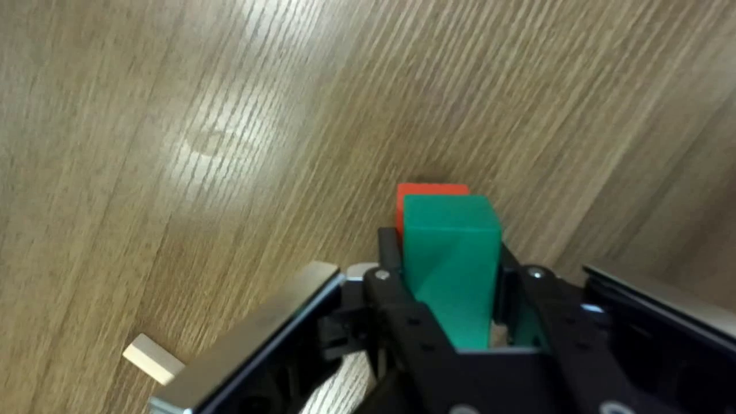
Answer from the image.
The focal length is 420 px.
[request] What's the z-distance of the green block @ (451, 264) from the camera?
[a] 0.5in
[b] 1.2in
[c] 2.6in
[d] 5.5in
[reply] [d] 5.5in
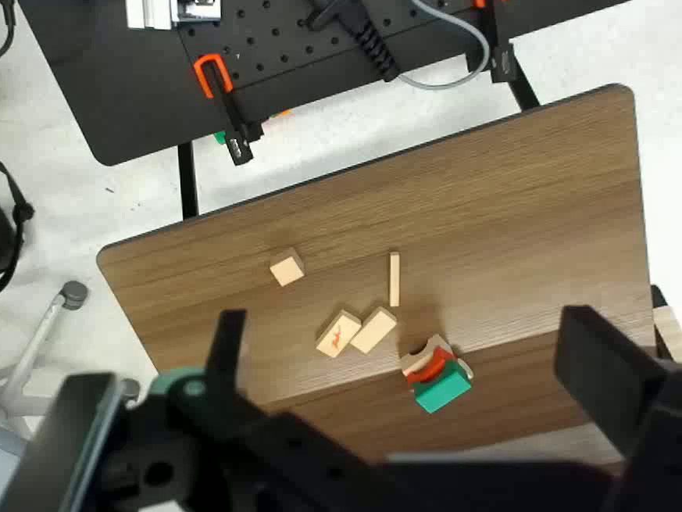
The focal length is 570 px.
[request] What's the z-distance of the spot at (135, 266) from the camera?
[a] 27.1in
[b] 125.7in
[c] 58.4in
[reply] [a] 27.1in
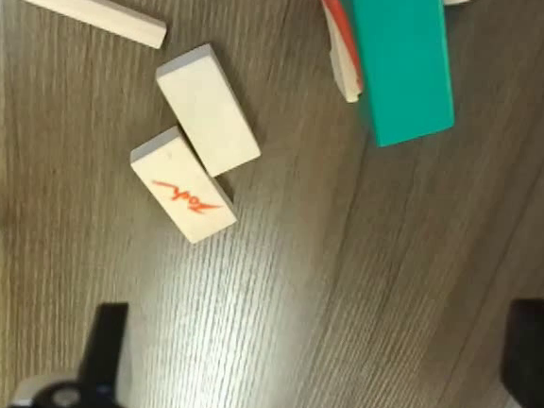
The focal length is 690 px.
[request] What's the z-distance of the plain flat pale wooden block @ (209, 112) from the camera?
[a] 13.3in
[b] 8.9in
[reply] [a] 13.3in
